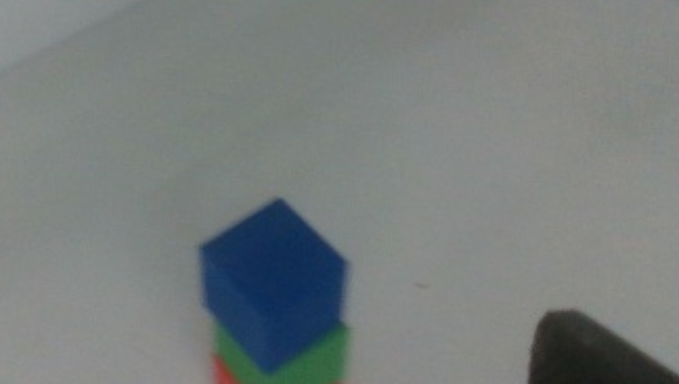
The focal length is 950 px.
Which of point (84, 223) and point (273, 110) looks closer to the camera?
point (84, 223)

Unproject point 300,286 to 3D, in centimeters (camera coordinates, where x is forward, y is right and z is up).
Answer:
(42.7, -1.7, -4.2)

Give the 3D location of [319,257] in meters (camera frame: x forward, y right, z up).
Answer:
(0.435, -0.009, -0.030)

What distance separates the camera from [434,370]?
56.8cm

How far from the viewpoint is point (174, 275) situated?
1.978 ft

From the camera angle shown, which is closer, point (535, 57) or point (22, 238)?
point (22, 238)

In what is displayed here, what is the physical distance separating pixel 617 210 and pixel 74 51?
1.359 feet

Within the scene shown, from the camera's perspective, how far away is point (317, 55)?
0.727 m

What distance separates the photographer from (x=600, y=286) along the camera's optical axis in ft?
1.986

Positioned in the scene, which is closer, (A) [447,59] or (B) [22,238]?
(B) [22,238]

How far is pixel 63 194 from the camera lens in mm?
642

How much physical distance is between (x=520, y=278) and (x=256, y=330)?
0.761ft

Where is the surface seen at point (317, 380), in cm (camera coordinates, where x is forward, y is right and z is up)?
(48.8, -1.2, -9.6)

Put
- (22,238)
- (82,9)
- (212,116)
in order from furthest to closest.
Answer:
1. (82,9)
2. (212,116)
3. (22,238)

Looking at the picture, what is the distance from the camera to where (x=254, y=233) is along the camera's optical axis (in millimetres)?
441

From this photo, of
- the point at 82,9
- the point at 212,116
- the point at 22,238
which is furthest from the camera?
the point at 82,9

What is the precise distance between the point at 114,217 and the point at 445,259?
0.721 feet

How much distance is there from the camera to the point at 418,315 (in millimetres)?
589

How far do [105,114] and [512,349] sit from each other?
0.330 metres

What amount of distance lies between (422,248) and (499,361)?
0.088 metres

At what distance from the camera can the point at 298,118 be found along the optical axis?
2.255 ft

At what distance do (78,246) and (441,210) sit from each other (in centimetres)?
24.1

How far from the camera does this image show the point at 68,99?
697 mm
